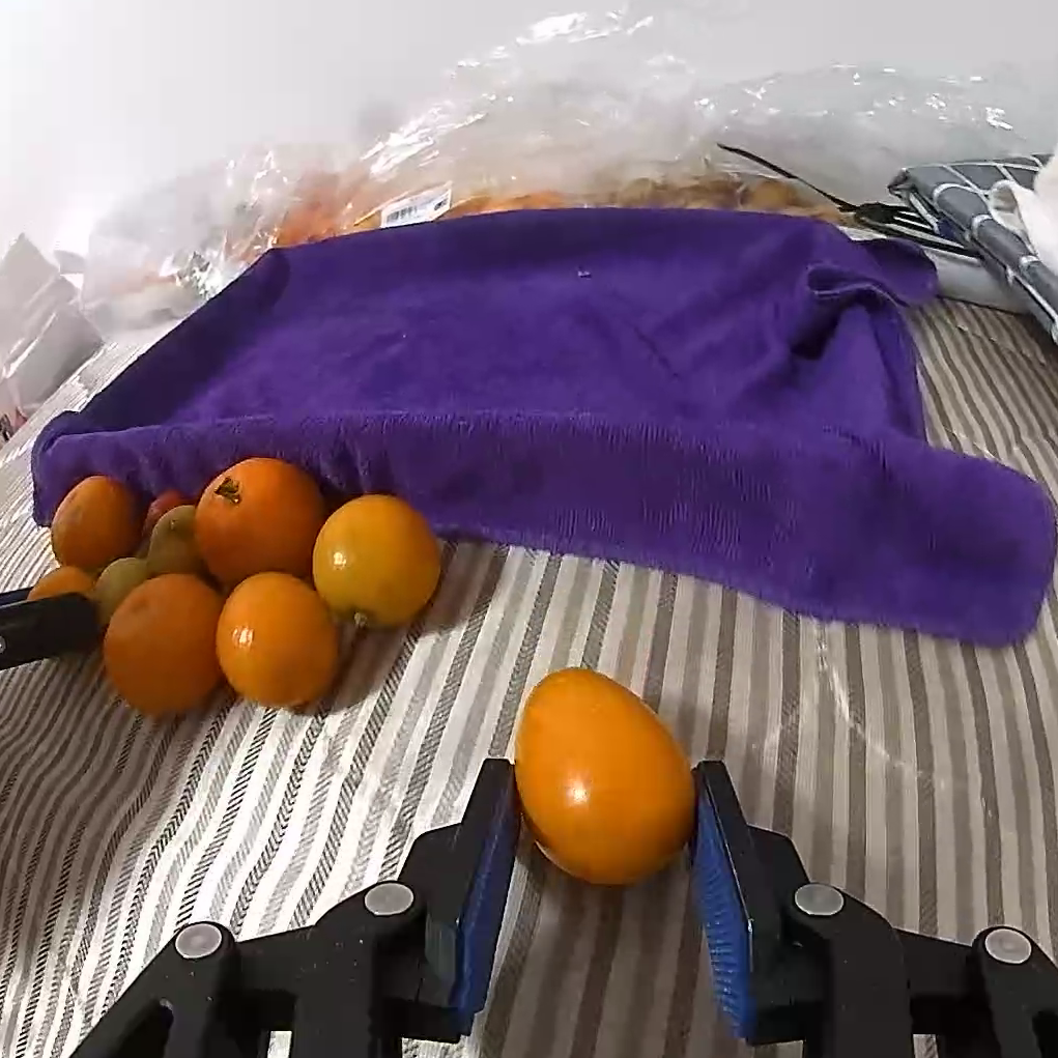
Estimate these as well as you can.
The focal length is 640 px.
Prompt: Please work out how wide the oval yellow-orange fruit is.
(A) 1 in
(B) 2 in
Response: A

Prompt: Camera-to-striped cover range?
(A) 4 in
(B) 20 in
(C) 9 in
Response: A

